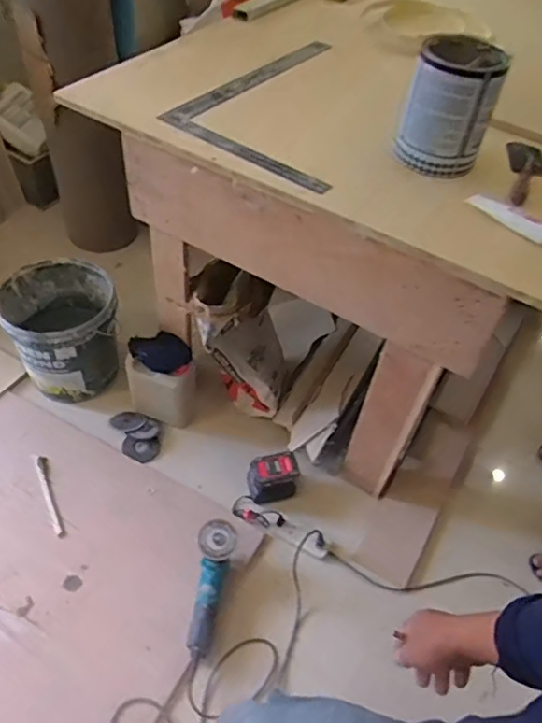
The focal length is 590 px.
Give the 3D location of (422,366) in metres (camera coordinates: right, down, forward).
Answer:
(0.309, 0.010, 1.196)

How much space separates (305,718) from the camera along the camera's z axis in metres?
0.651

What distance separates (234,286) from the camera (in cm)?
153.0

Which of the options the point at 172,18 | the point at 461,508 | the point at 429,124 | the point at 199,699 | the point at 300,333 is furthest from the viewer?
the point at 172,18

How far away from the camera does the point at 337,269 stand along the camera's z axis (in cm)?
111.4

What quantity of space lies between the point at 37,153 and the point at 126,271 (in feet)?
2.163

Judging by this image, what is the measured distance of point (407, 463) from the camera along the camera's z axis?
1.658 meters

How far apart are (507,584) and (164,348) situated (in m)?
1.081

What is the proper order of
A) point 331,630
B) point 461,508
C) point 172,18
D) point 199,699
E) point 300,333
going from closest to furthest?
point 199,699
point 331,630
point 461,508
point 300,333
point 172,18

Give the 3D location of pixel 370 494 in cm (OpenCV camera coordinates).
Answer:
(27.0, 36.1, 159.8)

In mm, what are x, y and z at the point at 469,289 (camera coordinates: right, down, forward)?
(325, -119, 961)

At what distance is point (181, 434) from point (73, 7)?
4.008ft

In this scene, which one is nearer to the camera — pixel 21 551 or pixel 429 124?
pixel 429 124

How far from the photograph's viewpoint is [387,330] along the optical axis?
117.2cm

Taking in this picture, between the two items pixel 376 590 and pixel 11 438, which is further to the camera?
pixel 11 438

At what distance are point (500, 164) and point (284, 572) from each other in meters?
1.045

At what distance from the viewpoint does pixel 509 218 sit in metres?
1.005

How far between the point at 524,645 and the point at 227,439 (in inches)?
48.46

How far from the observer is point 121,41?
191.9cm

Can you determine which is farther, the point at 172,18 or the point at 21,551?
the point at 172,18

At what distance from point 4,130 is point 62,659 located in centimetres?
194.5

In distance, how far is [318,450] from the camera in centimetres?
160.8

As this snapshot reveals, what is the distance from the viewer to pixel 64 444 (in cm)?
165.1
